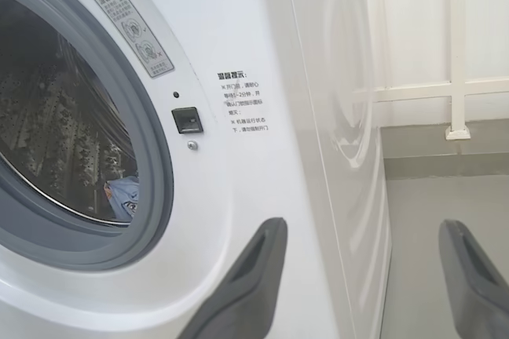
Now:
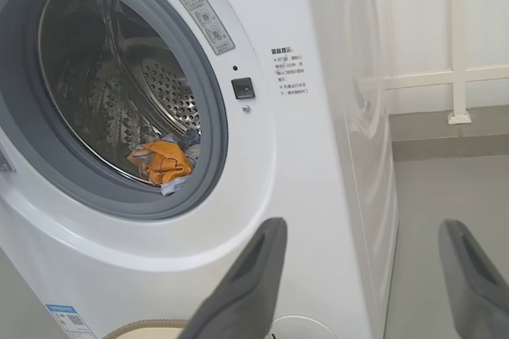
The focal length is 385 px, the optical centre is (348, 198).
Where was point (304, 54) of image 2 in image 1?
[261, 81]
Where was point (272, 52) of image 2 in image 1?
[219, 77]
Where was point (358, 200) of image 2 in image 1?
[339, 252]
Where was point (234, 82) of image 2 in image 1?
[175, 112]
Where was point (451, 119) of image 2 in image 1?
[449, 134]
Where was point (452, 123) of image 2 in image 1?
[450, 139]
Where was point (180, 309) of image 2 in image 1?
out of view
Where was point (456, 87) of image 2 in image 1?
[455, 101]
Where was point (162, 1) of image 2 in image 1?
[79, 8]
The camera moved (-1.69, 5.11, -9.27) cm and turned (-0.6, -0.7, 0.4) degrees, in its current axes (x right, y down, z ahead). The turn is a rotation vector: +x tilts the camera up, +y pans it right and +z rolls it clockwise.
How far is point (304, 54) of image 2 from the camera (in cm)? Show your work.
Match in image 1: (261, 81)
Lens distortion: small
Corrected for the turn = (261, 81) rotated by (0.6, 0.7, -0.4) degrees = (265, 77)
Shift in x = 265 − 304 = -39 px
Pixels from centre = 265 − 348 = -83 px
Depth = (focal length × move right − pixels from centre × move ahead) ÷ shift = (385 × (-1.69) − (-83) × (-9.27)) ÷ (-39) = (-650.65 − 769.41) ÷ (-39) = -1420.06 ÷ (-39) = 36.4 cm
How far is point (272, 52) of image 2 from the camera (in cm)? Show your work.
Match in image 1: (219, 77)
Lens distortion: small
Corrected for the turn = (219, 77) rotated by (0.6, 0.7, -0.4) degrees = (223, 74)
Shift in x = 223 − 272 = -49 px
Pixels from centre = 223 − 348 = -125 px
Depth = (focal length × move right − pixels from centre × move ahead) ÷ shift = (385 × (-1.69) − (-125) × (-9.27)) ÷ (-49) = (-650.65 − 1158.75) ÷ (-49) = -1809.4 ÷ (-49) = 36.9 cm
